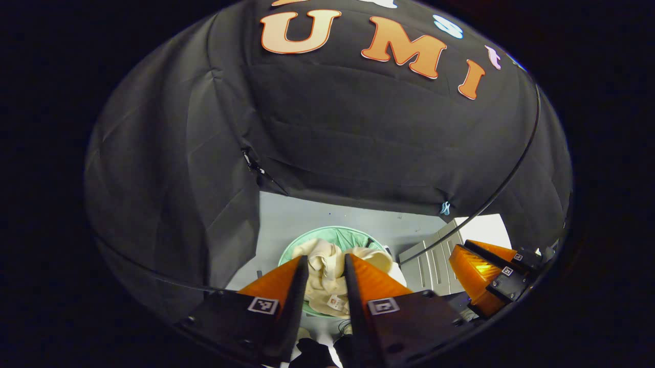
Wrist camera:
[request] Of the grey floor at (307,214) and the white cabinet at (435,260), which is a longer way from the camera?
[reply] the grey floor
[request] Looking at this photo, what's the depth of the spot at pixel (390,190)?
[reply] 0.994m
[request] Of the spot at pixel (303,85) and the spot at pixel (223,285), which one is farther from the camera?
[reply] the spot at pixel (223,285)
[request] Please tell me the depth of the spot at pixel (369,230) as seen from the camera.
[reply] 1.054m
